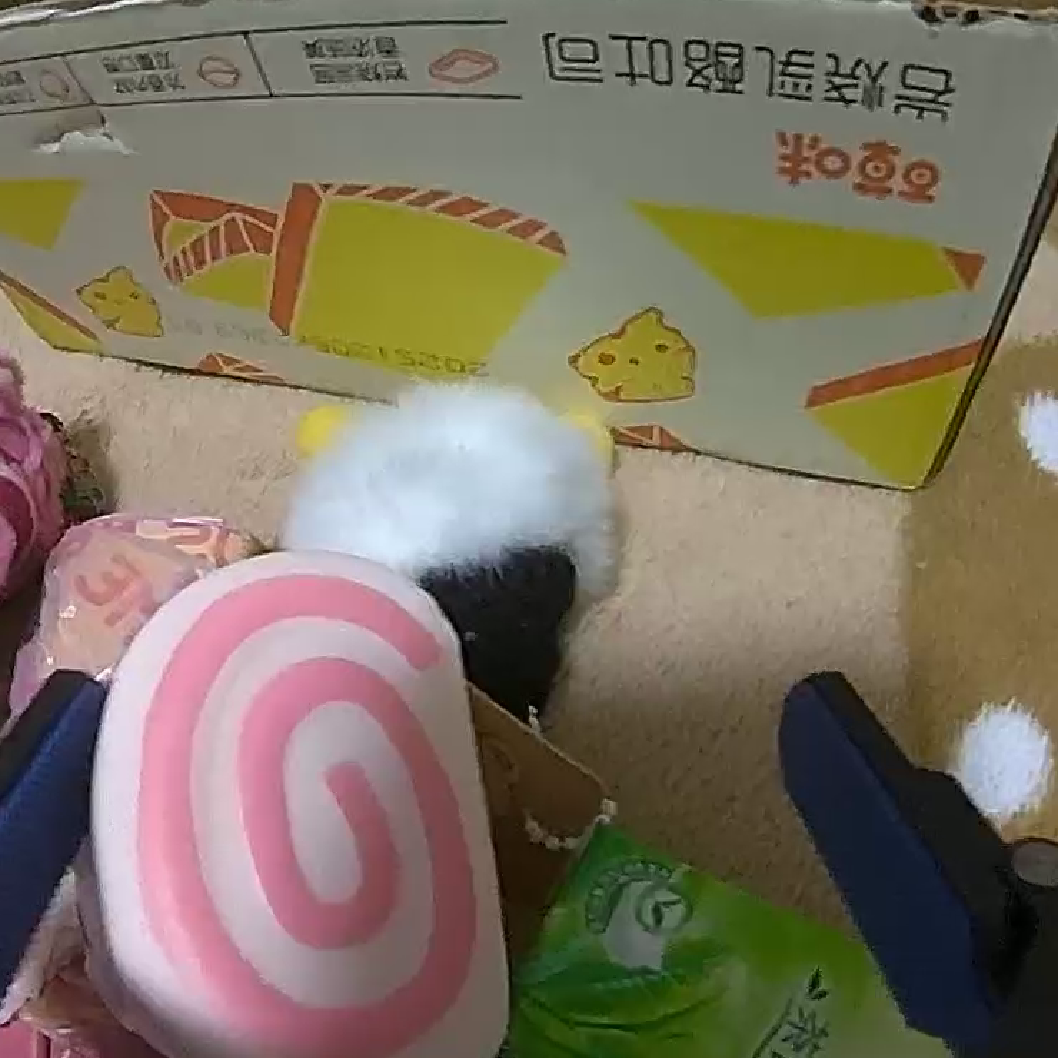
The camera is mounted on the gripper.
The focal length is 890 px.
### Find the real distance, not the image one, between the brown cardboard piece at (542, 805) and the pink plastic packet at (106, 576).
around 9.5 cm

